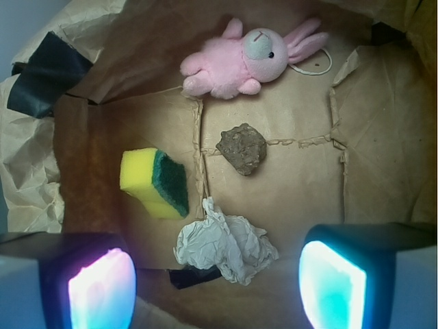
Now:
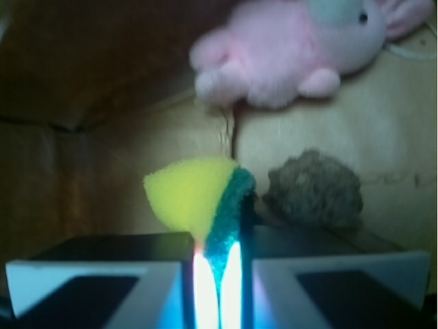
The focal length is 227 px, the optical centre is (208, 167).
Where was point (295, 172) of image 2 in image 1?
[234, 132]
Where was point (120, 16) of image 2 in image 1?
[141, 38]
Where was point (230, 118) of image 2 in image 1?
[200, 103]
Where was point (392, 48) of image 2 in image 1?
[295, 68]
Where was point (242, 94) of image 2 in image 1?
[208, 90]
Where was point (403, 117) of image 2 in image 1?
[296, 109]
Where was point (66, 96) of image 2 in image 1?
[99, 81]
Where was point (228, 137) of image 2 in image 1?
[199, 114]
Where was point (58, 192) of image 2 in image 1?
[86, 144]
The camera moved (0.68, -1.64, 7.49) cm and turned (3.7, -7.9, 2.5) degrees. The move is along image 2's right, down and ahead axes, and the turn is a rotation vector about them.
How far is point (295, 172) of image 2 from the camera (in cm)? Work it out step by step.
In image 1: (234, 132)
Lens distortion: small
With the camera's turn undone = (234, 132) rotated by (-3.7, 7.9, -2.5) degrees = (265, 144)
Parallax in x = 265 - 295 = -30 px
Pixels from centre = 265 - 208 = 57 px
Depth = (focal length * move right - pixels from centre * move ahead) / parallax = (227 * 0.68 - 57 * 7.49) / (-30) = (154.36 - 426.93) / (-30) = -272.57 / (-30) = 9.1 cm
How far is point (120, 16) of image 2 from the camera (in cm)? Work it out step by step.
In image 1: (141, 38)
Lens distortion: too large to triangulate
Estimated depth ≈ 8.4 cm
